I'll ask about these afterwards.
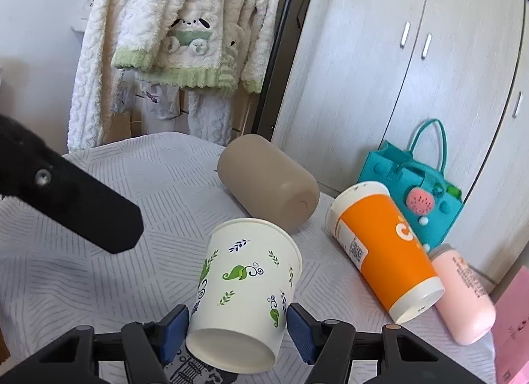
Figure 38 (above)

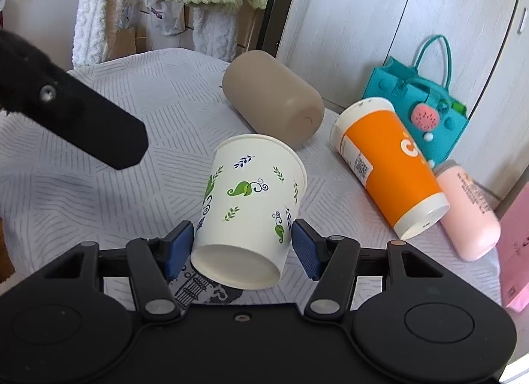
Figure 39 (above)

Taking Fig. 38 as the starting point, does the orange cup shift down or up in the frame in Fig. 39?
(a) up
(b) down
(a)
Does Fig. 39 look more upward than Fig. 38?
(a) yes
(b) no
(b)
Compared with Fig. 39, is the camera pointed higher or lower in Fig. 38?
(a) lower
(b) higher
(b)
